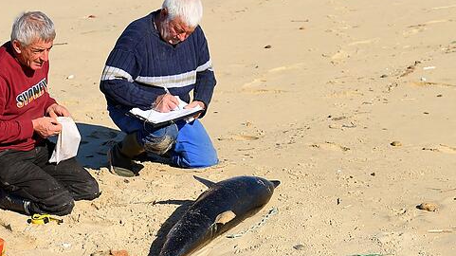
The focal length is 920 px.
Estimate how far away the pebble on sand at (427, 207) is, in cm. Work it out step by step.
Endpoints: (416, 206), (437, 207)
Physical size ~ 13.2 cm
Size in the image = sqrt((437 - 416)**2 + (207 - 206)**2) = 21 px
Distance from the camera = focal length * physical size / size in the image = 920 * 13.2 / 21 = 578.3 cm
